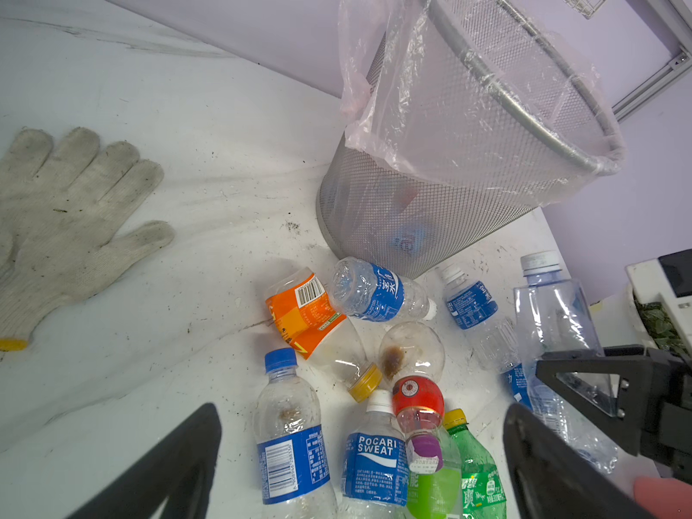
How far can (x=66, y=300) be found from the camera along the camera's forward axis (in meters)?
0.273

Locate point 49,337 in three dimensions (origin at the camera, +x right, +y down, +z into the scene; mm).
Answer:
(-247, 61, 263)

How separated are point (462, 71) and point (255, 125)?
1.174ft

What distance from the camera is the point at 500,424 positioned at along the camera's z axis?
414mm

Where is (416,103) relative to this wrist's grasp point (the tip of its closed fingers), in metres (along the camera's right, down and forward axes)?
(0.048, -0.158, 0.117)

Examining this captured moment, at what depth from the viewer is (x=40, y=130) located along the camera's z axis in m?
0.324

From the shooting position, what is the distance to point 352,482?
265mm

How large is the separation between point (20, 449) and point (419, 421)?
12.34 inches

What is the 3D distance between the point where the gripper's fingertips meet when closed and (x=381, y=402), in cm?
23.3

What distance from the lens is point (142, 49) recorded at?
1.415 feet

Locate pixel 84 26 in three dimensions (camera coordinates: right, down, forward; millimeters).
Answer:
(-347, -292, 408)

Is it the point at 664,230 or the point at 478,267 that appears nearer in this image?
the point at 478,267

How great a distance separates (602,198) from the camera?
0.698 metres

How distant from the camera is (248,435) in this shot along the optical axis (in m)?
0.288

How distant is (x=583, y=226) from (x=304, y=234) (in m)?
0.764

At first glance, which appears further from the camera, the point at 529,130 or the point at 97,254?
the point at 97,254

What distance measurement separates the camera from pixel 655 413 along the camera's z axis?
0.198 m

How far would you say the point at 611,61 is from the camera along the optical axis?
1.887 ft

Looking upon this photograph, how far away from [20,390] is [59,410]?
30mm

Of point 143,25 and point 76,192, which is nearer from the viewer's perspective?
point 76,192

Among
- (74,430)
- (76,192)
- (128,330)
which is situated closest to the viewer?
(74,430)

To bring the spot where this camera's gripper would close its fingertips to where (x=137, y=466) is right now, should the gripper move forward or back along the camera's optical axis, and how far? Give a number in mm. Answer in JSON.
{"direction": "back", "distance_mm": 22}

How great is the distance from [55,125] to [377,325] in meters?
0.428

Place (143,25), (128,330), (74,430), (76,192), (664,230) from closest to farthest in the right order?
(74,430), (128,330), (76,192), (143,25), (664,230)

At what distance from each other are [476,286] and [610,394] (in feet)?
0.701

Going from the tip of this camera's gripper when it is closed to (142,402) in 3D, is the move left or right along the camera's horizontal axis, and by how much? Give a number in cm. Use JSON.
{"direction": "left", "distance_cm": 18.1}

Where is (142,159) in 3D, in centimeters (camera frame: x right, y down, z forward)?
(-23.7, -11.0, 35.8)
